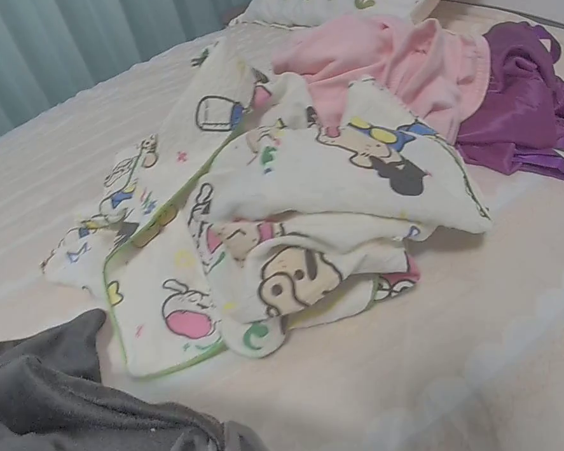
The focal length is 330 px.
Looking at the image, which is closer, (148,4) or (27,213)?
(27,213)

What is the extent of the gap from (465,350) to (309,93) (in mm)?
186

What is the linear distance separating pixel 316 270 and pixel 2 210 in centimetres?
46.3

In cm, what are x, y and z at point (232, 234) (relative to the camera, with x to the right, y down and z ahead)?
(-2.3, 0.4, 15.4)

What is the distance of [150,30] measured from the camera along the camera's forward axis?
45.31 inches

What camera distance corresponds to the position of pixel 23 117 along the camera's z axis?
1059 millimetres

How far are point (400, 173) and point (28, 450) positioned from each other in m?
0.229

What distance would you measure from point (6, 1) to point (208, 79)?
4.366 ft

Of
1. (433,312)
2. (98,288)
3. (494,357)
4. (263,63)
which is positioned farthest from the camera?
(263,63)

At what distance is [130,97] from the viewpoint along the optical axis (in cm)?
62.1

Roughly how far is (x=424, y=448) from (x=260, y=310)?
93 mm

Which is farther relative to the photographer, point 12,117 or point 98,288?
point 12,117

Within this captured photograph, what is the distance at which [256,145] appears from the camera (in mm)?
184

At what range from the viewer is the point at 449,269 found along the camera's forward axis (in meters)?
0.188

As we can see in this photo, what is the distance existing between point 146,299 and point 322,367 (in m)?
0.108

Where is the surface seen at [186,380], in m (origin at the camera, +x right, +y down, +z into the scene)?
(-0.047, 0.080, 0.154)

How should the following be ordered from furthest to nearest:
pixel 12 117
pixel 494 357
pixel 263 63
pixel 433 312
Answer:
pixel 12 117
pixel 263 63
pixel 433 312
pixel 494 357

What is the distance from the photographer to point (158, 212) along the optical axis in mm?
200

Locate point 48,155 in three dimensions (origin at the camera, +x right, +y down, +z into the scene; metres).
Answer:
(-0.403, -0.134, 0.483)

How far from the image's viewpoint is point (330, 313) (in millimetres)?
169

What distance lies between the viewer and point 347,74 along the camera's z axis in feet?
0.760

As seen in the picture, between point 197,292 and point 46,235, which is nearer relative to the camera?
point 197,292

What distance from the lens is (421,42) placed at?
235mm
